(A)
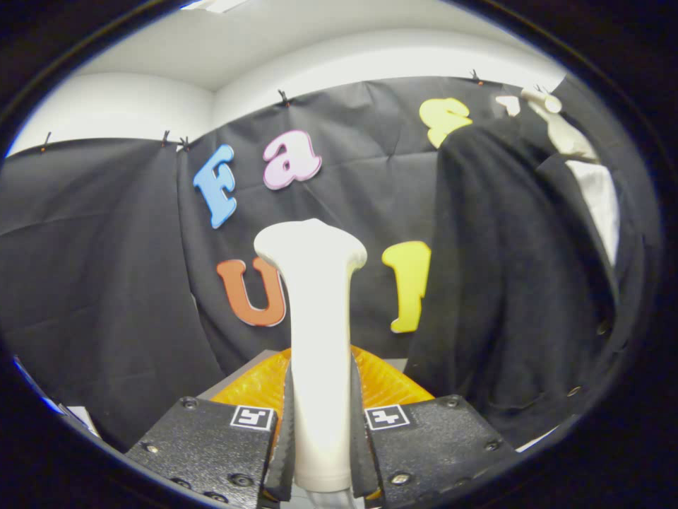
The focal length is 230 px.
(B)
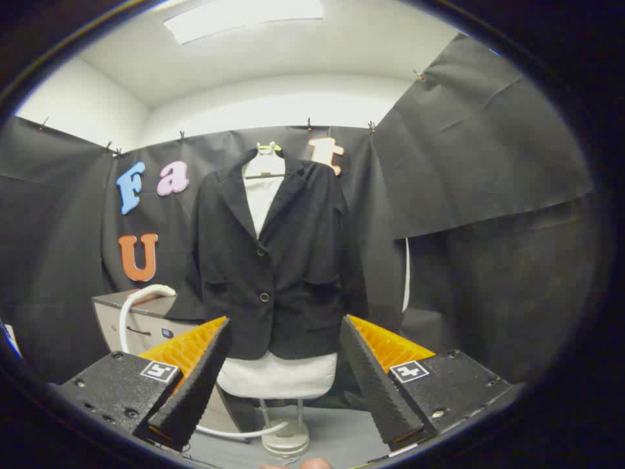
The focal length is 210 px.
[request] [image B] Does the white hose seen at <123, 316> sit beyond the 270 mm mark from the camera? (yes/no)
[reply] Yes.
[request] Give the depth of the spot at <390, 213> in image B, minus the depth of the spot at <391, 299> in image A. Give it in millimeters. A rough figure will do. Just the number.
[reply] 315
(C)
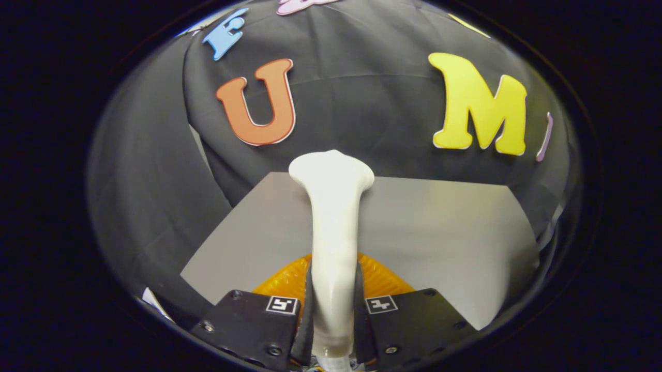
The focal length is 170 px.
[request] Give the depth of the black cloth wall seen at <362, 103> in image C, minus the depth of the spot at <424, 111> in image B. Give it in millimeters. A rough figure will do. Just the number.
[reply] -234
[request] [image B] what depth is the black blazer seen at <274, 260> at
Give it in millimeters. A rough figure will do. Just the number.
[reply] 486
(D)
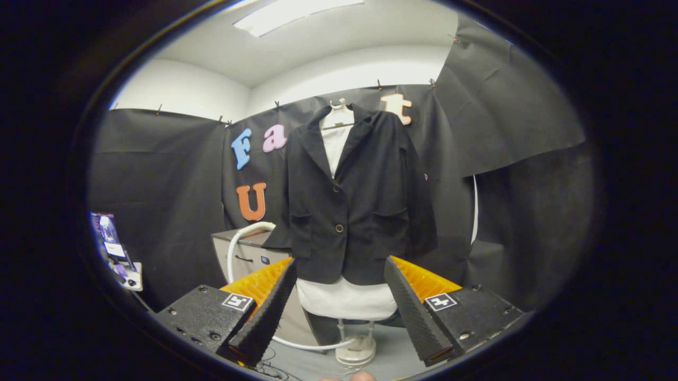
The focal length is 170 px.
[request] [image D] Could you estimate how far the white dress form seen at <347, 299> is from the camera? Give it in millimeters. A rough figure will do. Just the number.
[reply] 399
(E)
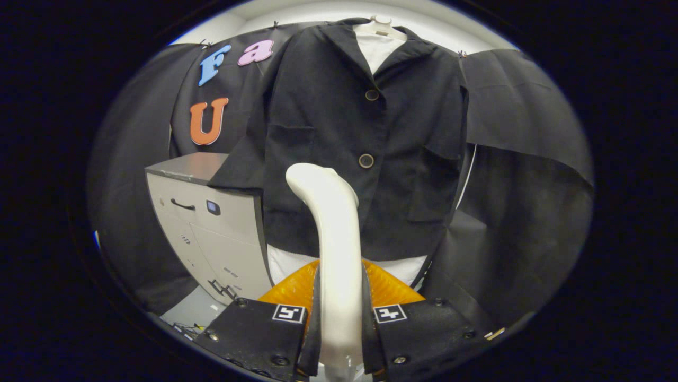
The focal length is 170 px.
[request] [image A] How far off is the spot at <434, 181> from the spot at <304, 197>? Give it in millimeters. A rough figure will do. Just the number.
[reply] 400
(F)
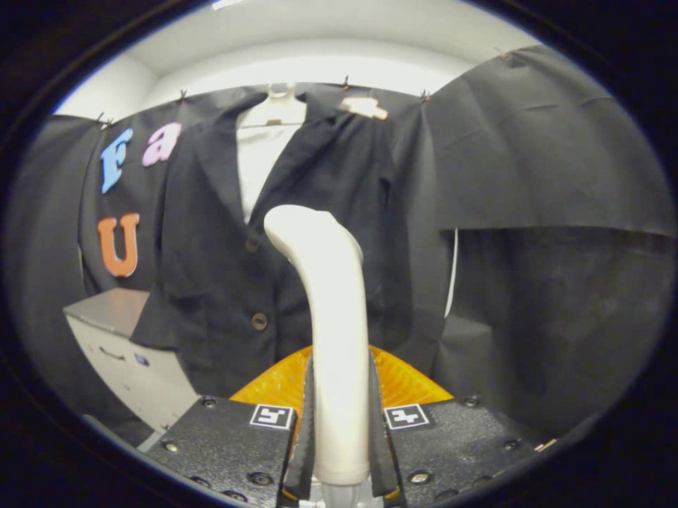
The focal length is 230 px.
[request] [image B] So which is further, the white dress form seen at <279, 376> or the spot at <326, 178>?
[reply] spot at <326, 178>
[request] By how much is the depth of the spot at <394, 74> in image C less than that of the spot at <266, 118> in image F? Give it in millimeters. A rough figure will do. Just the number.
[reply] 51
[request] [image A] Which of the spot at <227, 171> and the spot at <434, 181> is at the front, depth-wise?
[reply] spot at <434, 181>
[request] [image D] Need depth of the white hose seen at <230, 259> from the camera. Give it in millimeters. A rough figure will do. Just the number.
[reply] 511
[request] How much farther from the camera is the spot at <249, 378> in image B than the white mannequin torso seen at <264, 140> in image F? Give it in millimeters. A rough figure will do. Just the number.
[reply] 66
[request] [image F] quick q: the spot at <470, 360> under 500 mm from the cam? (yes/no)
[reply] No.
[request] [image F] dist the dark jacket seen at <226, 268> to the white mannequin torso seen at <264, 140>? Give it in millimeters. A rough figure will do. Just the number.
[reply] 241
